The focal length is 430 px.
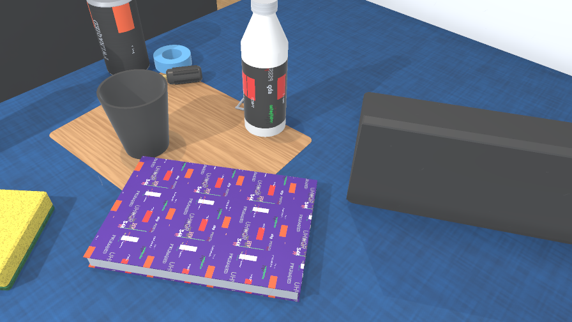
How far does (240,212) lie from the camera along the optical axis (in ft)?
1.550

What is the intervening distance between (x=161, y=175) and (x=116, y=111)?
3.43 inches

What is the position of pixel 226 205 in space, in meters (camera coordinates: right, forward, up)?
(-0.065, 0.479, -0.049)

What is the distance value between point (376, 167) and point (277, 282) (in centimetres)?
14.3

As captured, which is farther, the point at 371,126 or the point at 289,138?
the point at 289,138

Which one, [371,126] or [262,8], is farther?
[262,8]

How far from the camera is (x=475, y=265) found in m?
0.455

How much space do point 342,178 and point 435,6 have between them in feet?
1.539

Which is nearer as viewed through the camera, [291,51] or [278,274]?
[278,274]

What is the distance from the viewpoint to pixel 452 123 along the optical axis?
604 millimetres

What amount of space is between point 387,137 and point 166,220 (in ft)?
0.834

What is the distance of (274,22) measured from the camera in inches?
19.53

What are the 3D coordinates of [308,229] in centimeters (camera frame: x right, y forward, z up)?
(2.4, 45.8, -7.2)

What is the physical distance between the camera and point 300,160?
1.838 feet

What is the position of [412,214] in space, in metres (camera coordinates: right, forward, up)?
(0.146, 0.501, -0.062)

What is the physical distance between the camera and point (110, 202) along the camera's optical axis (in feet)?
1.648

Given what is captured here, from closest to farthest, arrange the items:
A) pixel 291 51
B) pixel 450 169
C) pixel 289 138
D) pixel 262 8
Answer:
pixel 450 169
pixel 262 8
pixel 289 138
pixel 291 51

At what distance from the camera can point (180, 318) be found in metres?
0.405

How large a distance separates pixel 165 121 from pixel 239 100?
14.6 centimetres

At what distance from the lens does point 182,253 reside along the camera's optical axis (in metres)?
0.433

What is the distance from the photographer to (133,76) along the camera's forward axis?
0.541 metres

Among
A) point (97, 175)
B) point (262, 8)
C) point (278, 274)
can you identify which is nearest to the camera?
point (278, 274)

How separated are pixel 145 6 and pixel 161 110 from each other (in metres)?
0.708
